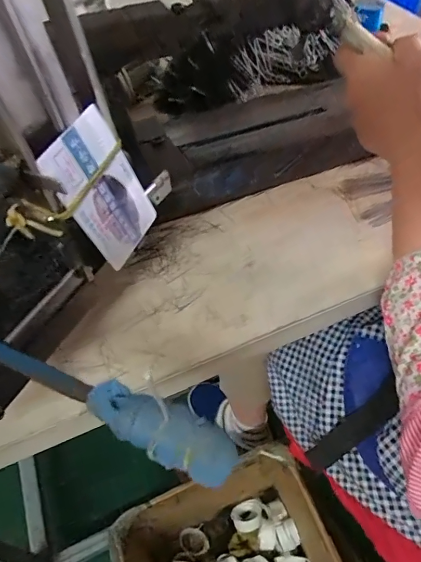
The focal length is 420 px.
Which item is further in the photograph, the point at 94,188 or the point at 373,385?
the point at 373,385

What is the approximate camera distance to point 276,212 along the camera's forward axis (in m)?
0.429

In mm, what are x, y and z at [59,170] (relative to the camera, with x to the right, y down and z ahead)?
(-80, -59, 234)

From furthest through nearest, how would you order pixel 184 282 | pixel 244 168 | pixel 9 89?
pixel 244 168
pixel 184 282
pixel 9 89

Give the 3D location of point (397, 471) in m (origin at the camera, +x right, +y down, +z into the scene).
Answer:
(0.165, 0.168, 0.343)

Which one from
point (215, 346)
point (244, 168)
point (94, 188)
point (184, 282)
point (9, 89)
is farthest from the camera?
point (244, 168)

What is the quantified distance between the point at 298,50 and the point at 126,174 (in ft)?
1.381

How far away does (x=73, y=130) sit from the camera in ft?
0.772

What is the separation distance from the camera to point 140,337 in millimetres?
339

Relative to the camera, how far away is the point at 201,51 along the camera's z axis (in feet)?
1.434

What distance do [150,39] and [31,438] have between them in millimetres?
312

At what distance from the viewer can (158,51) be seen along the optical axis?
1.173 feet

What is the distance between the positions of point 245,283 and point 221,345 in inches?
2.61

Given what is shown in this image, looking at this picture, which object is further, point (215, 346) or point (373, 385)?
point (373, 385)

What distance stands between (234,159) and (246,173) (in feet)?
0.057

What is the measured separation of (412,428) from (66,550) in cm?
72.6

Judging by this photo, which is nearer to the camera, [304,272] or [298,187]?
[304,272]

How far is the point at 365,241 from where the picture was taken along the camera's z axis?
1.277 feet

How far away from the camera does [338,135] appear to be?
430 mm

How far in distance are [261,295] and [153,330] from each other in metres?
0.095

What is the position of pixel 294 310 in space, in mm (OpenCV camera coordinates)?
(71, 25, 342)

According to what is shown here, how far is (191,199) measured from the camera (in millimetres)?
414

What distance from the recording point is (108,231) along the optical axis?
0.885 feet
